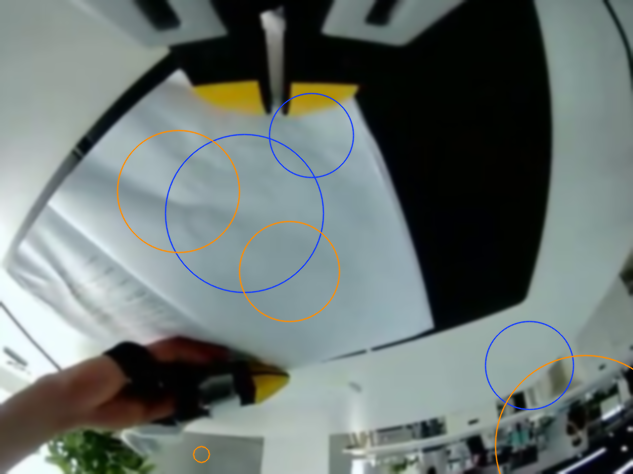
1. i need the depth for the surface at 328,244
Somewhere near 184 mm.
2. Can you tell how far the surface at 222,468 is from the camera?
That's 2311 mm.
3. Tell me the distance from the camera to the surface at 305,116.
That's 125 mm.
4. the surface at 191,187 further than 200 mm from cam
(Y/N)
N
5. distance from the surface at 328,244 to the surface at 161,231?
Best guess: 103 mm.
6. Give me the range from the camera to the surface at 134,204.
147 mm, roughly.
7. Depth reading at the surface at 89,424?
Around 157 mm.
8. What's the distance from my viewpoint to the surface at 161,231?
Looks like 163 mm.
